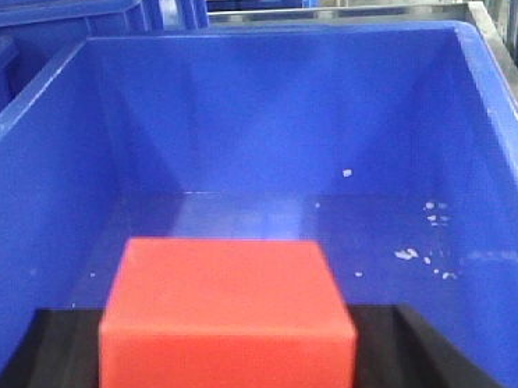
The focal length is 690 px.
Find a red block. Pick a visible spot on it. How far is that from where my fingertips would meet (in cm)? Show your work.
Where the fingertips would meet: at (221, 337), depth ≈ 12.0 cm
Red block: at (227, 378), depth ≈ 8.2 cm
Ahead = object depth - fingertip depth = 8.2 - 12.0 = -3.8 cm
Right of the fingertips ≈ 0.1 cm
Down from the fingertips ≈ -0.5 cm
Straight-line distance = √(ahead² + right² + down²) = √((-3.8)² + 0.1² + (-0.5)²) = 3.8 cm
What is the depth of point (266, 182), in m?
0.67
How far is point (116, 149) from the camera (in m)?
0.68
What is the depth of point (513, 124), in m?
0.42
